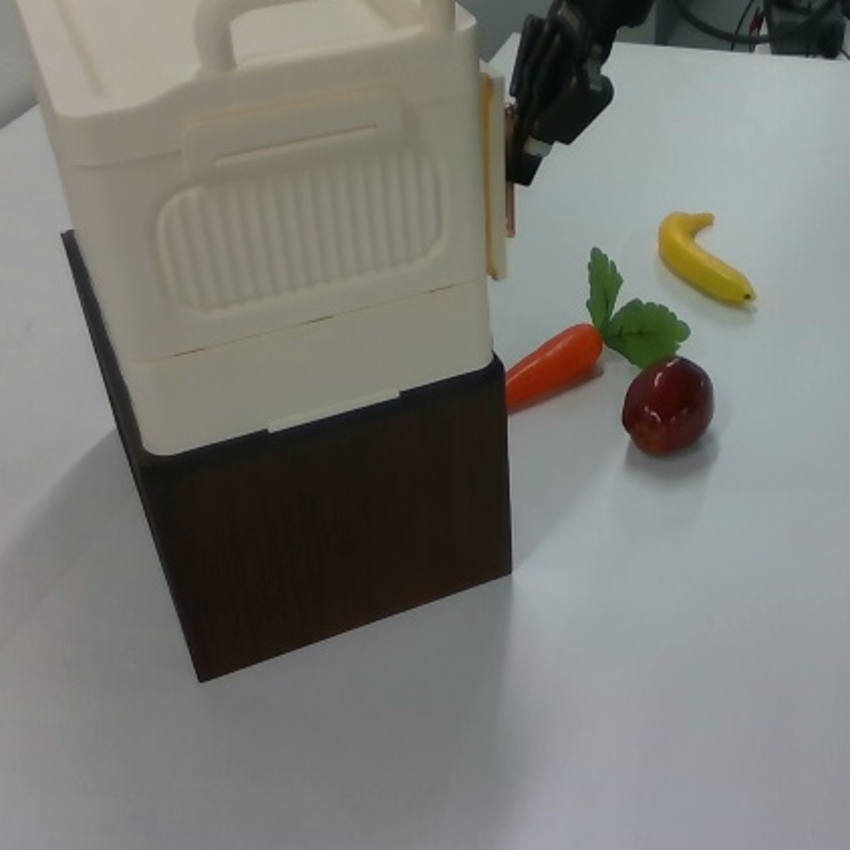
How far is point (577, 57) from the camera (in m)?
0.78
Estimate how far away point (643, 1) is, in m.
0.77
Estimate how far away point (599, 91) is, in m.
0.77
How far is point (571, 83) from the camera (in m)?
0.77
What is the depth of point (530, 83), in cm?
83.1
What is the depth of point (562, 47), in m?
0.79
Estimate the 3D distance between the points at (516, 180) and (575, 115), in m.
0.08
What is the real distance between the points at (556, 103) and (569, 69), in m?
0.02
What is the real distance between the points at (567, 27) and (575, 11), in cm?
1.2
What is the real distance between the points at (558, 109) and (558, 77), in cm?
3.0
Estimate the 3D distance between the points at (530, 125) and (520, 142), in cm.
1.7
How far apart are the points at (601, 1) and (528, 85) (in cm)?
9.2
